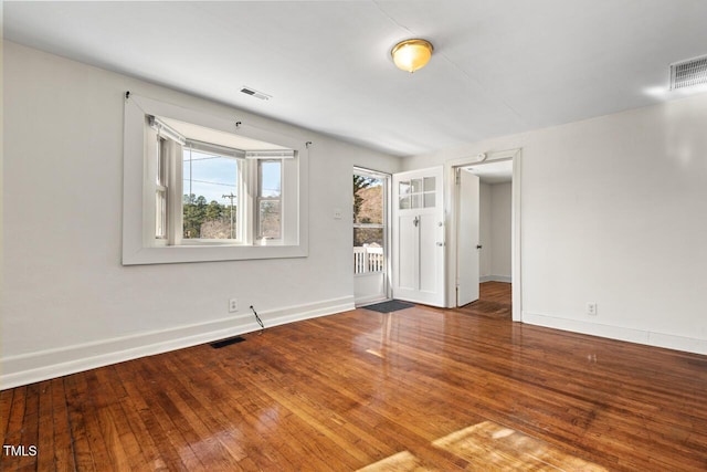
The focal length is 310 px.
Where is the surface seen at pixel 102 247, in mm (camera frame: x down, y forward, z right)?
(90, 2535, -2042)

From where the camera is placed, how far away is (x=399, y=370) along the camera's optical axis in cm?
242

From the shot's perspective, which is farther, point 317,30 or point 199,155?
point 199,155

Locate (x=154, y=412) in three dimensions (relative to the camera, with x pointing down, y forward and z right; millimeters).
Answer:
(1036, 1828, -1168)

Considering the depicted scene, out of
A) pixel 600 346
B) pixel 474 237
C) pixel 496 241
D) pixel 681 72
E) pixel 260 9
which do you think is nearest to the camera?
pixel 260 9

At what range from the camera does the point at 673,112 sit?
301 centimetres

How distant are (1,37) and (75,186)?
1.05 m

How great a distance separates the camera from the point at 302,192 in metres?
3.92

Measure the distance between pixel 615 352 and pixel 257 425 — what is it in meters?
3.20

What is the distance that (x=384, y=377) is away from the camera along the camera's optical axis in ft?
7.58

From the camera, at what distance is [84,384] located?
2193 millimetres

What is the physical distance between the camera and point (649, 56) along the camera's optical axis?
229cm

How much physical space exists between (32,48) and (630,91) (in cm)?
485

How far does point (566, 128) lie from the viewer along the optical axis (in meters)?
3.63

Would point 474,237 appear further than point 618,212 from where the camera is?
Yes

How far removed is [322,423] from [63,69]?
3.16 meters

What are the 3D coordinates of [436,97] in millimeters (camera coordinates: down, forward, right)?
(-1328, 3000, 802)

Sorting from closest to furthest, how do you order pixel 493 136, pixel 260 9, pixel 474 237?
pixel 260 9
pixel 493 136
pixel 474 237

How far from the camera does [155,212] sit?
9.40 ft

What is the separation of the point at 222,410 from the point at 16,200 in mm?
2081

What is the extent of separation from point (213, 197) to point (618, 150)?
443 centimetres

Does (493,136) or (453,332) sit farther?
(493,136)

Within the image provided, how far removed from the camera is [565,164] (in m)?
3.64
